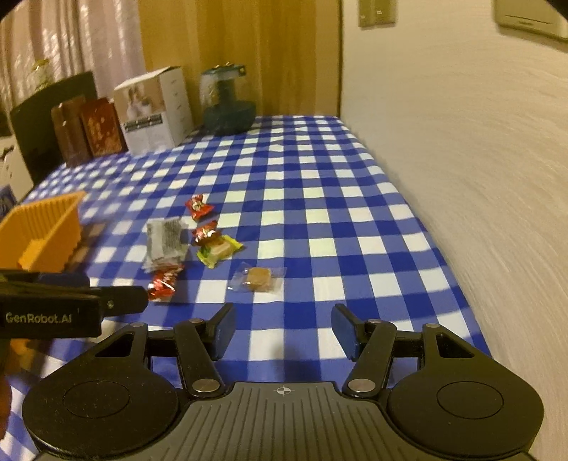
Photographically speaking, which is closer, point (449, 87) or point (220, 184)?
point (449, 87)

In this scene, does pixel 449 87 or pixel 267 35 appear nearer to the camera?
pixel 449 87

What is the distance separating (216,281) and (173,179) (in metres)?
0.262

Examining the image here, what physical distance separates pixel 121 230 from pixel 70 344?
18.4 centimetres

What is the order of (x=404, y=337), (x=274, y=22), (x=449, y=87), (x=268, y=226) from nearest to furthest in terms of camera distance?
1. (x=404, y=337)
2. (x=449, y=87)
3. (x=268, y=226)
4. (x=274, y=22)

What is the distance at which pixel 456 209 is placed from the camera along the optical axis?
234mm

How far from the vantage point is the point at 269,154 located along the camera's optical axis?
18.56 inches

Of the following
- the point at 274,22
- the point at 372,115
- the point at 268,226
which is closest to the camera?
the point at 268,226

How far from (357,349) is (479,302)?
7.53 inches

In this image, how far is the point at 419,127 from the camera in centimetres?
28.3

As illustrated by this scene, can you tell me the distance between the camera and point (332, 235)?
29.4cm

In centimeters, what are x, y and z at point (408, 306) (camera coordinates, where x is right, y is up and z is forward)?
(11.3, -5.5, 21.7)

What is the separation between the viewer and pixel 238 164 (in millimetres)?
449

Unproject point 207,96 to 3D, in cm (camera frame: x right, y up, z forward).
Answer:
(-16.9, 33.3, 50.9)

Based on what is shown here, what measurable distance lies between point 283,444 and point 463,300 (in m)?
0.245

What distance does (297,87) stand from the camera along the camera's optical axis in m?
0.597

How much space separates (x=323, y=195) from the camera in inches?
14.09

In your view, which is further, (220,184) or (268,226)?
(220,184)

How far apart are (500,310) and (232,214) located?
0.319m

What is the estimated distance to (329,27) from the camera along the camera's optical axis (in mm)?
484

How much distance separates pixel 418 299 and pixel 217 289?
0.626ft

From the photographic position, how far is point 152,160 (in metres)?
0.508

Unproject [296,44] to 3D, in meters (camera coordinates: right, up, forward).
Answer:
(0.033, 0.497, 0.516)
